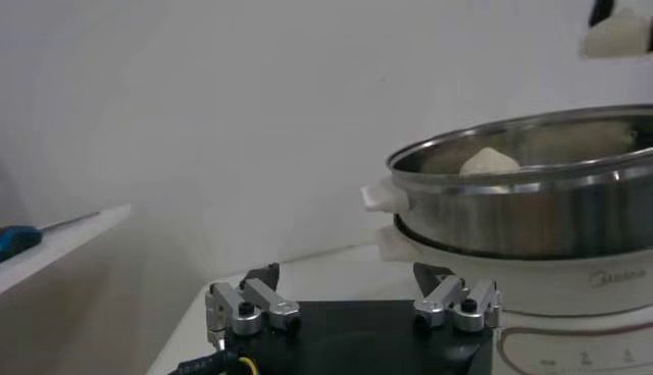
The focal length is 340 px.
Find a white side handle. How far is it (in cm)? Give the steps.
Location: (384, 197)
Opposite edges: (364, 201), (404, 192)
Apparent size = sqrt((404 - 364)^2 + (201 - 192)^2) = 41 px
True size ≈ 4.6 cm
Distance from the camera = focal length * true size / apparent size = 340 * 4.6 / 41 = 38.1 cm
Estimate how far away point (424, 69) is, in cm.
65.0
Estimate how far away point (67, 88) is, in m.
0.646
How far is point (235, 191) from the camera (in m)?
0.701
